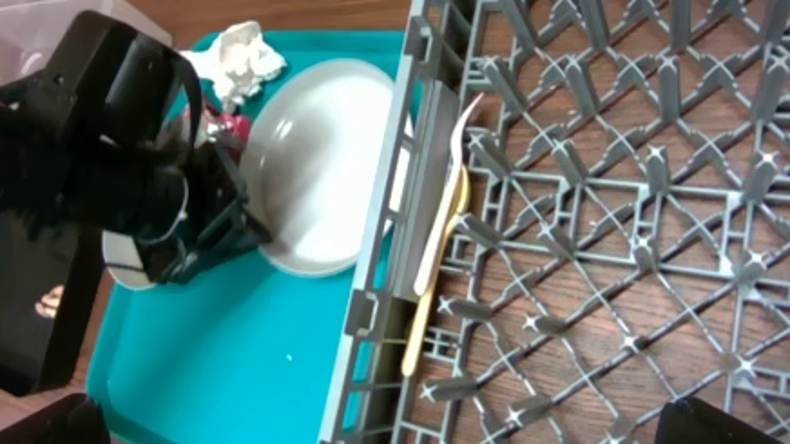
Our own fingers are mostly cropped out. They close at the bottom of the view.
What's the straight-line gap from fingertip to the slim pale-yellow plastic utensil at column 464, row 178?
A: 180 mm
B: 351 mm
B
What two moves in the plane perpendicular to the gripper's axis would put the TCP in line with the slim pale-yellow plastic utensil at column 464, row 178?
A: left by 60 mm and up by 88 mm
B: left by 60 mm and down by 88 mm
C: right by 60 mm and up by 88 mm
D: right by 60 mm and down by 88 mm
D
